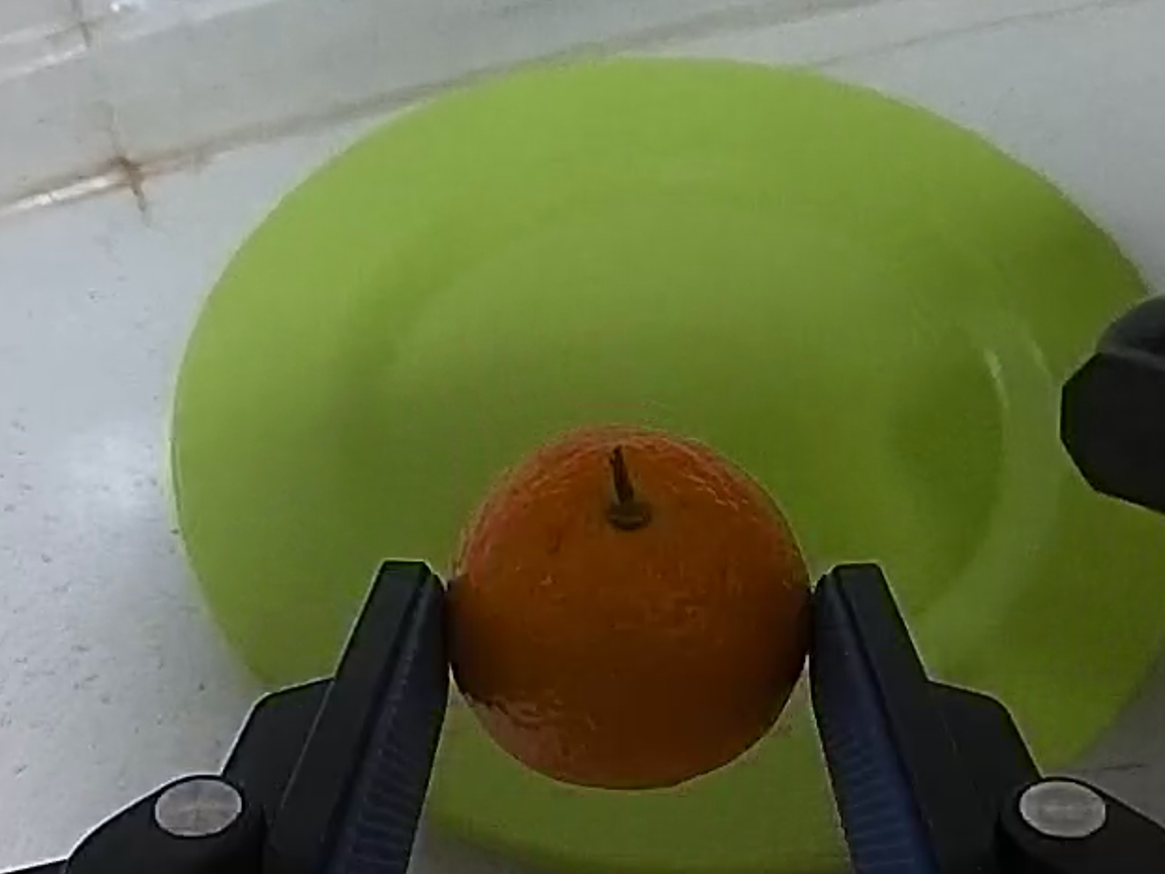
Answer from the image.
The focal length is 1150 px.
- Test: the dull brownish round fruit at <624, 581> width greater than 8 centimeters?
= No
- Give me the range from the camera to the dull brownish round fruit at <624, 581>. (Unit: cm) Round it. Leave out the unit.
= 11
